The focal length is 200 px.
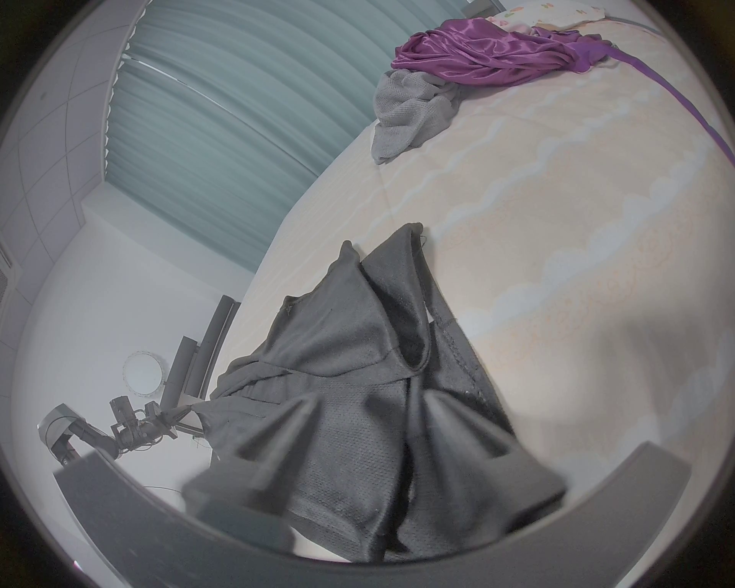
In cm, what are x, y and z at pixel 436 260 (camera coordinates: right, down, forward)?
(4.6, -2.3, 12.7)

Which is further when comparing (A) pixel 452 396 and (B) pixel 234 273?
(B) pixel 234 273

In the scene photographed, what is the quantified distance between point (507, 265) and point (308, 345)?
0.144 m

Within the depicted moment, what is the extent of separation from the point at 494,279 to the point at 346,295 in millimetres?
107

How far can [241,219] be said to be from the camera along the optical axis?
1.804m

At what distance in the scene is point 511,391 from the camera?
0.212 feet

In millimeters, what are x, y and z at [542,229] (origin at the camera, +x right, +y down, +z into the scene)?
(92, -34, 80)

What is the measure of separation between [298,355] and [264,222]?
6.966ft

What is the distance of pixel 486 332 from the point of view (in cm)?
8.4

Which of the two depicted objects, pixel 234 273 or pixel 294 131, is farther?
pixel 234 273

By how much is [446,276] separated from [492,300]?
1.32 inches

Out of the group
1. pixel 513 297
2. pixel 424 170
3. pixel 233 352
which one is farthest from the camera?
pixel 233 352

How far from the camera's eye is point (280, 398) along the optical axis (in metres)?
0.204

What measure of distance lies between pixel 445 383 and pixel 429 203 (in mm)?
145

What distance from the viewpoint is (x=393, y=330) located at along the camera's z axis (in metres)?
0.110

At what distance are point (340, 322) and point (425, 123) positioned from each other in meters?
0.273

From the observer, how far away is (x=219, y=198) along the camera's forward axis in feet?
5.184

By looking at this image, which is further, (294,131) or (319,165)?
(319,165)

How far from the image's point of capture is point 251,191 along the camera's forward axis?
1.561 m

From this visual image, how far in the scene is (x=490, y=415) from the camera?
0.066 metres

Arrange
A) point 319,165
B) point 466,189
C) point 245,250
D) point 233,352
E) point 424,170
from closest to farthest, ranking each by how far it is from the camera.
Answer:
point 466,189 < point 424,170 < point 233,352 < point 319,165 < point 245,250

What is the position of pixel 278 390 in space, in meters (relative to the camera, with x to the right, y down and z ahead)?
(-0.107, 0.115, 0.212)

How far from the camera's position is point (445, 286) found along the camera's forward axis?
0.372ft
